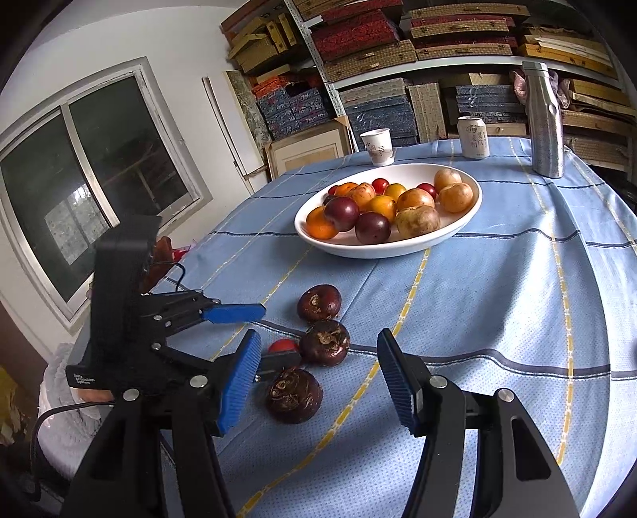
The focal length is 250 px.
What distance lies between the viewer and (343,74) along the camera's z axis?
1.051m

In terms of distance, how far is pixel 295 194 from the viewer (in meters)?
0.563

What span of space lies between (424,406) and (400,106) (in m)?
1.454

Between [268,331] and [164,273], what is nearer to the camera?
[268,331]

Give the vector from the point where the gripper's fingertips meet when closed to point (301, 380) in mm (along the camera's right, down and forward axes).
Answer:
(-13, 36, 23)

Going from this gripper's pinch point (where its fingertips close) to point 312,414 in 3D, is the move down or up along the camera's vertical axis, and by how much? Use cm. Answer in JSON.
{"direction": "down", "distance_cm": 5.7}

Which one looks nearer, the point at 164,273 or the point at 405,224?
the point at 405,224

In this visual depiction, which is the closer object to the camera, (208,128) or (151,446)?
(151,446)

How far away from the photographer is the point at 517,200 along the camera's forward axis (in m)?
0.249

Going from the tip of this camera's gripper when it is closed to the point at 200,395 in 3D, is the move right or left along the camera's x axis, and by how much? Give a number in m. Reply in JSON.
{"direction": "left", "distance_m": 0.041}

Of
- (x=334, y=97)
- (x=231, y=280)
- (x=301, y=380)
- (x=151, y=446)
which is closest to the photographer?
(x=151, y=446)

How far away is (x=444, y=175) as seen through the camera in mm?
273

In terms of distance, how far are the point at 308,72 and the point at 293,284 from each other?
185.5 centimetres

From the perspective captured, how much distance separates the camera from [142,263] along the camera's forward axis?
0.321ft

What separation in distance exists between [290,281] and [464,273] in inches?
7.57

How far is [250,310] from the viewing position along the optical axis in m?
0.225

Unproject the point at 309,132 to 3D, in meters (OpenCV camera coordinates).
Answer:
(-0.068, -0.887, 1.379)

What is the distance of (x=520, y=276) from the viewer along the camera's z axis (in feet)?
0.532

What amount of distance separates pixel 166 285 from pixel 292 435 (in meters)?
0.419

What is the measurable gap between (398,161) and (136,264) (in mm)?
574

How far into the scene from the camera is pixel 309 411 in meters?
0.139

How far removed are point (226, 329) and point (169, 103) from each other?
5.044 ft

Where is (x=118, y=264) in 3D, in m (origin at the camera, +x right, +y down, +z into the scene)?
(-0.096, -0.003, 0.088)

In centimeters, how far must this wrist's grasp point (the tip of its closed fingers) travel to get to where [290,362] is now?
5.6

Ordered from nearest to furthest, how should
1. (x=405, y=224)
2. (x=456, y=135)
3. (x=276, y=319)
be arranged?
(x=405, y=224) → (x=276, y=319) → (x=456, y=135)

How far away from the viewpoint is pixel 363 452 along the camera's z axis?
0.112 m

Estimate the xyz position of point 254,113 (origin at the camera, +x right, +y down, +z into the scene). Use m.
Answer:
(-0.485, -1.159, 1.483)
